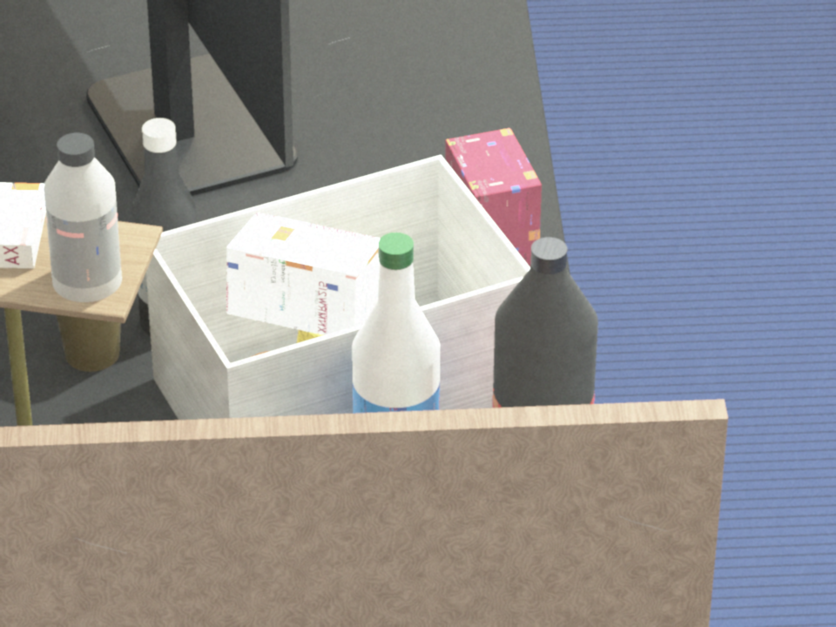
Of the monitor @ <205, 93> and the box @ <301, 275>, the one with the larger depth is the monitor.
As for the surface at <351, 568> and the bottle @ <82, 223>, the farther away is the bottle @ <82, 223>.
In the depth comparison of the surface at <755, 399> and the surface at <255, 379>, the closer one is the surface at <255, 379>.
The surface at <59, 255> lies at roughly 2.53 metres from the camera.
The surface at <87, 172> lies at roughly 2.49 metres from the camera.
Measured from the camera, the surface at <136, 307> is 2.94 metres away.
Straight-line distance, the monitor @ <205, 93> to the box @ <301, 275>: 0.56 metres.
The photo places the surface at <125, 137> at a depth of 3.14 metres.
